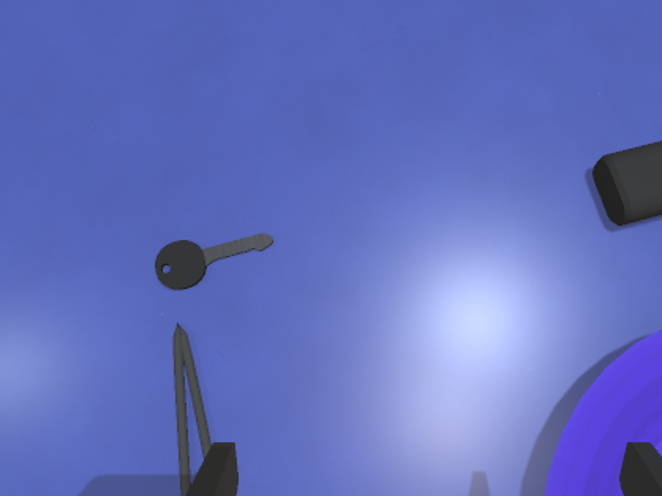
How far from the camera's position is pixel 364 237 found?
0.835 feet

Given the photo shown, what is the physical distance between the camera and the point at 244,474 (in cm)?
23.6

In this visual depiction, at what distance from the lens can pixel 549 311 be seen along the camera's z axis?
24.2 centimetres

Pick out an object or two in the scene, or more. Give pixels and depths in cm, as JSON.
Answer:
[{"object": "key", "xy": [198, 259], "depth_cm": 25.3}, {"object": "plug", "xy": [661, 177], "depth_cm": 23.2}]

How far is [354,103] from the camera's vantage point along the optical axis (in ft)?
0.88

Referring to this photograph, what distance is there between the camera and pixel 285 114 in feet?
0.89

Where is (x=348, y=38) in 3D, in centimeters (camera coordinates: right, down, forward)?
(0.9, -9.9, 27.7)

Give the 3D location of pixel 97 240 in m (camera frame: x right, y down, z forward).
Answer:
(-0.098, -0.004, 0.261)

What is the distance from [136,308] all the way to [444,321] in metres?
0.13

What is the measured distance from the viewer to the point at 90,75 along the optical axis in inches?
11.01

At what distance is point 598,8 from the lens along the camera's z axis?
274 millimetres

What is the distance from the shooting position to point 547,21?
0.898 feet
